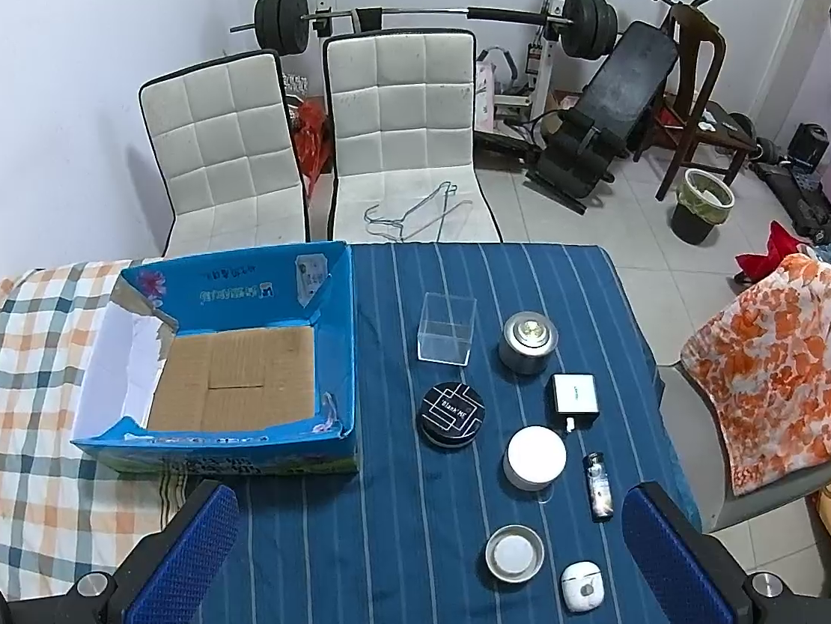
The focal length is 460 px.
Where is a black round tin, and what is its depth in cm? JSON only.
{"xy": [451, 415], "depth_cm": 52.9}
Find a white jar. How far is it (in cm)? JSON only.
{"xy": [535, 458], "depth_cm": 49.2}
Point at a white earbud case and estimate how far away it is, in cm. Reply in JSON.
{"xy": [582, 586], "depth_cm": 43.2}
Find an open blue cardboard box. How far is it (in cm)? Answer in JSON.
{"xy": [337, 323], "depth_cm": 53.4}
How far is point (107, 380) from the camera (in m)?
0.483
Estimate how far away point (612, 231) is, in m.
1.777
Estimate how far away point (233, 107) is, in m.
1.009
